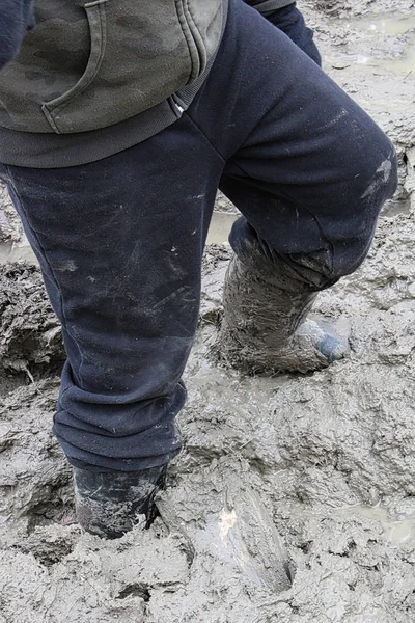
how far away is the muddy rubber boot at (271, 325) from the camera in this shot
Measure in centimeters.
Approximately 208 centimeters
